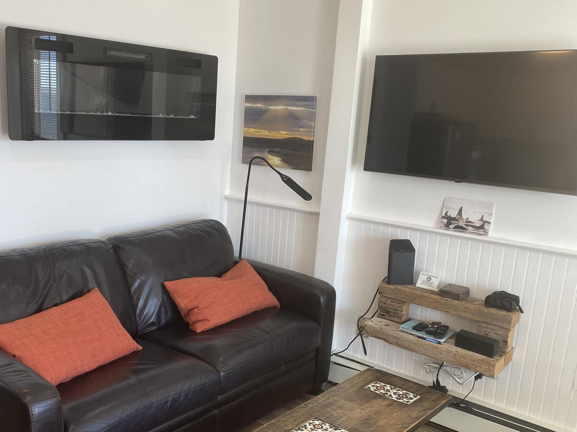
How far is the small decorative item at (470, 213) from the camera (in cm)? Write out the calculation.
Opposite edges: (441, 212), (491, 220)
Actual size ≈ 23.7 cm
Size in the image = √((491 − 441)² + (220 − 212)²) = 51 px
Focal length ≈ 580 px
Distance from the camera = focal length × actual size ÷ size in the image = 580 × 23.7 ÷ 51 = 269.5 cm
